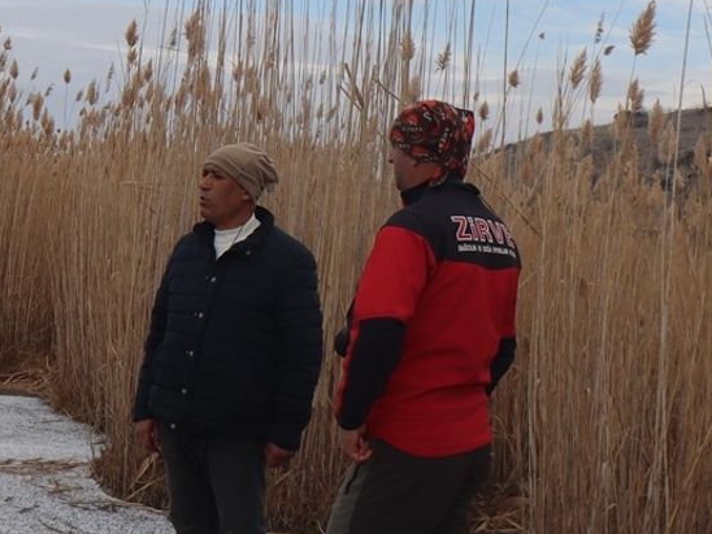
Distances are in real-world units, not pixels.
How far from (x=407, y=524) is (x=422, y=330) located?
35cm

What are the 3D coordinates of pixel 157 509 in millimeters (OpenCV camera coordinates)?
(-666, 818, 4568)

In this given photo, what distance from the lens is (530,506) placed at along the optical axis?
3.34 m

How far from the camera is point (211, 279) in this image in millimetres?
3071

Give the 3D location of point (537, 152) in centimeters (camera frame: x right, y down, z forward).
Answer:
(69, -44, 529)

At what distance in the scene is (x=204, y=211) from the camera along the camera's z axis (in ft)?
10.1

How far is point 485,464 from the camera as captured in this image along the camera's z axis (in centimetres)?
262

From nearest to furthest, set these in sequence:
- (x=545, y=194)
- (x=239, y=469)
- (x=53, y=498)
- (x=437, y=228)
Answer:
(x=437, y=228) → (x=239, y=469) → (x=545, y=194) → (x=53, y=498)

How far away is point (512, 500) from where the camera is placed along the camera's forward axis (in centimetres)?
486

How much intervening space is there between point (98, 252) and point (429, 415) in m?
3.20

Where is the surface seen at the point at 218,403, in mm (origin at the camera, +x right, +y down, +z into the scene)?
(-303, 302, 3011)

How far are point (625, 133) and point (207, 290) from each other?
1269 mm

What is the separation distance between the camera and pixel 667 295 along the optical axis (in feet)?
10.2

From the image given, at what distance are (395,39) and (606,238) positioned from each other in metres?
1.10

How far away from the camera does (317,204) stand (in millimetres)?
4326

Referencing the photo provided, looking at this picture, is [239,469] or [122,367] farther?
[122,367]

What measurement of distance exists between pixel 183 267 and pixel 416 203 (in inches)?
31.6

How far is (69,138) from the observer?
7.64m

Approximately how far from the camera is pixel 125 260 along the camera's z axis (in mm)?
4962

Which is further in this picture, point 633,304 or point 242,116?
point 242,116

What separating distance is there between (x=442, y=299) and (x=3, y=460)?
10.1 feet

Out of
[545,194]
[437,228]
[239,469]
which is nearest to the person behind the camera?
[437,228]

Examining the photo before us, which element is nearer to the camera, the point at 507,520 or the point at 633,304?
the point at 633,304
